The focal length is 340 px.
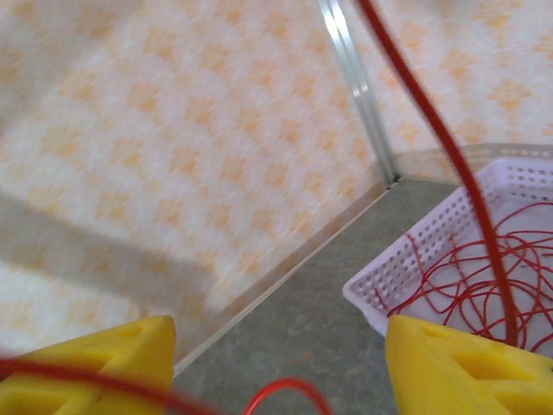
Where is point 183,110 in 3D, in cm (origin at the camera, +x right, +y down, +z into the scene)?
(-16.8, -16.4, 58.6)

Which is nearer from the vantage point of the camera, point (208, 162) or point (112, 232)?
point (112, 232)

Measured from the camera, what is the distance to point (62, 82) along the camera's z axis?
498mm

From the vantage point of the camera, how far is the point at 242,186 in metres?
0.66

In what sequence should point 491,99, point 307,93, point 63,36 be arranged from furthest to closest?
1. point 307,93
2. point 491,99
3. point 63,36

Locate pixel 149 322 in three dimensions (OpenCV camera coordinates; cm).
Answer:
(-3.3, 3.0, 8.5)

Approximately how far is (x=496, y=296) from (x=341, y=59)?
52.4 centimetres

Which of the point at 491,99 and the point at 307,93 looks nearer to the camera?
the point at 491,99

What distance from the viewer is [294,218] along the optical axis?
73.6 cm

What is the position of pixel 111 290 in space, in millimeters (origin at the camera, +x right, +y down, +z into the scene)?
(-294, 151, 588)

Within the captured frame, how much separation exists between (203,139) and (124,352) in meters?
0.57

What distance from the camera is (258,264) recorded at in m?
0.72

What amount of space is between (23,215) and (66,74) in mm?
221

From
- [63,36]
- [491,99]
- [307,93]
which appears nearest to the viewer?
[63,36]

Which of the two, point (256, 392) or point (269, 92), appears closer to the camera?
point (256, 392)

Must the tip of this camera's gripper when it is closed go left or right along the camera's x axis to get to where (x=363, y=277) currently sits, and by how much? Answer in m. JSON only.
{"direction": "right", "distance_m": 0.111}

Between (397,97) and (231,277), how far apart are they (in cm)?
50.1

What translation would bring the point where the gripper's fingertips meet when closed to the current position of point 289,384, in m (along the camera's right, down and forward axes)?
(0.013, 0.209, 0.364)

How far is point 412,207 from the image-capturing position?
0.66m

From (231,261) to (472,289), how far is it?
1.405 ft

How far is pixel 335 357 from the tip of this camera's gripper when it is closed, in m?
0.41

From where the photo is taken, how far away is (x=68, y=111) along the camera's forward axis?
508 mm

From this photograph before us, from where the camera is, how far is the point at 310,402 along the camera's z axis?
422 mm

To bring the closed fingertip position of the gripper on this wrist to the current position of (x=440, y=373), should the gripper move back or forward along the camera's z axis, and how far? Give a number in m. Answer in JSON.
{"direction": "back", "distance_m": 0.029}

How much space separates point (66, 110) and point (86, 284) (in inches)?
11.20

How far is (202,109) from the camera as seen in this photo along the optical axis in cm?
60.1

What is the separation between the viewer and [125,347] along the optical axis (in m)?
0.07
